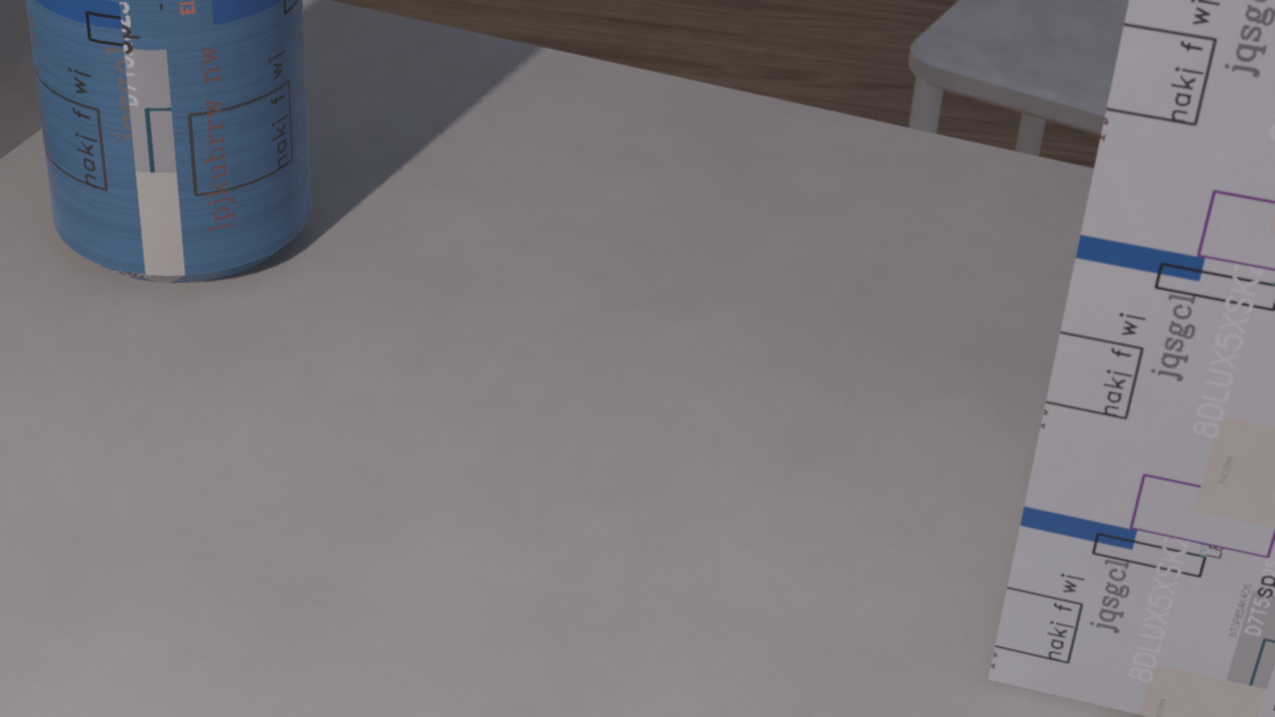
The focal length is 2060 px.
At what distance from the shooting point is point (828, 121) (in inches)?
23.81

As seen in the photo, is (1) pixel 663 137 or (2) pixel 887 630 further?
(1) pixel 663 137

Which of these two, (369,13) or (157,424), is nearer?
(157,424)

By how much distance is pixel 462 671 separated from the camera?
1.332 ft

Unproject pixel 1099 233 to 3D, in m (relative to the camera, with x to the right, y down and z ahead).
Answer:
(0.079, -0.021, 0.351)

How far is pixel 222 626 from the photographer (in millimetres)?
413

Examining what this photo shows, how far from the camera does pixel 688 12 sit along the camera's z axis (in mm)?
3106

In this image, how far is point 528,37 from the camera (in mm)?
3006

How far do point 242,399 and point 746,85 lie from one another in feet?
8.16

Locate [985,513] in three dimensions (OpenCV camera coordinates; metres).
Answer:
(0.077, 0.034, 0.457)

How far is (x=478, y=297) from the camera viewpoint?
517 mm

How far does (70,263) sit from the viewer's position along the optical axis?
20.46 inches

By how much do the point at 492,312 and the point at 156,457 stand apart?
9.6cm

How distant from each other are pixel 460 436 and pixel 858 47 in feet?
8.66

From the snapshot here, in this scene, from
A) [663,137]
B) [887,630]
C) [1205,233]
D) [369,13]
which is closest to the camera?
[1205,233]

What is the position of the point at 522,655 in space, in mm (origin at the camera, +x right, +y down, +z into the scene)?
(-23, 59, 411)

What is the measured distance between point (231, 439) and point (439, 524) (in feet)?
0.18

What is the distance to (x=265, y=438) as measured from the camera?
0.46 m

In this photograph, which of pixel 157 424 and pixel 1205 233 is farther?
pixel 157 424

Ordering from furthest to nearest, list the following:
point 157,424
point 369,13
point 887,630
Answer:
point 369,13 → point 157,424 → point 887,630

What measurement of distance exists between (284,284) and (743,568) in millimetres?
151

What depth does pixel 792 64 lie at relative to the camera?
2.98 meters
